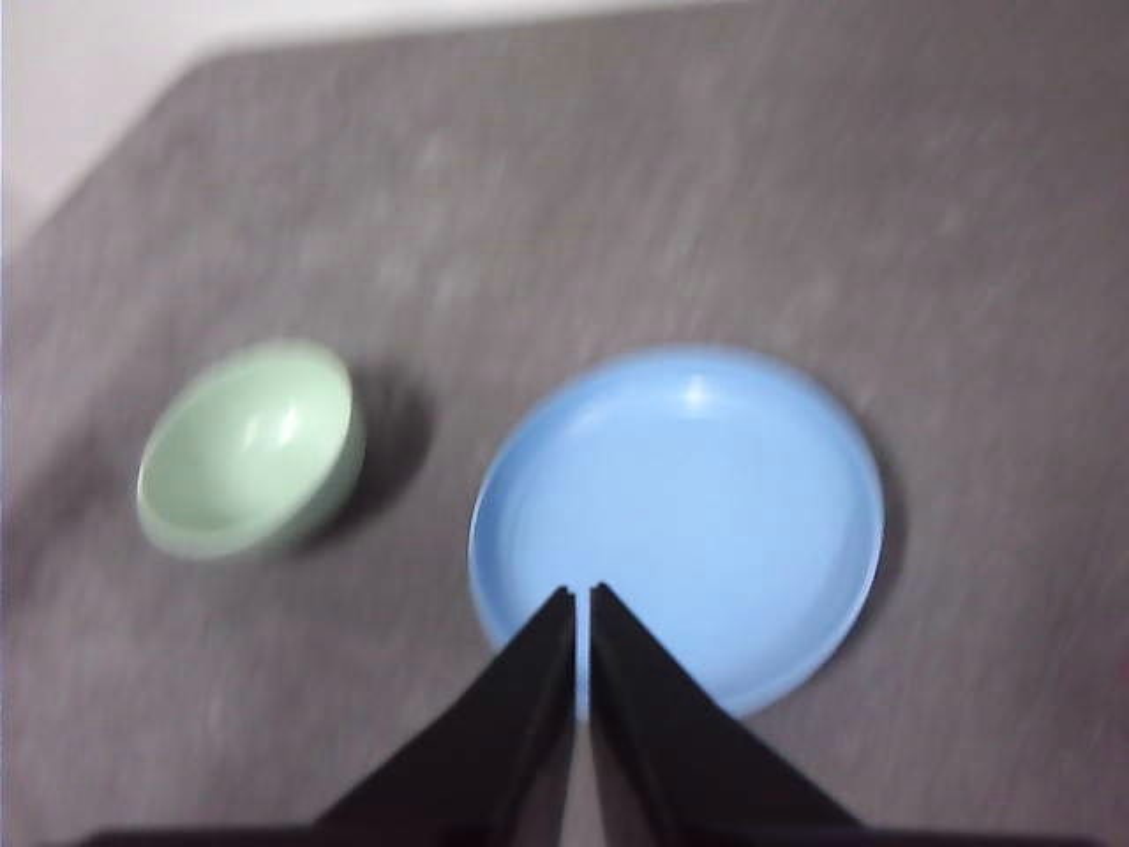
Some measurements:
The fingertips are 10 in off the table.
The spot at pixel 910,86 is 0 in above the table.
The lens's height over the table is 14 in.
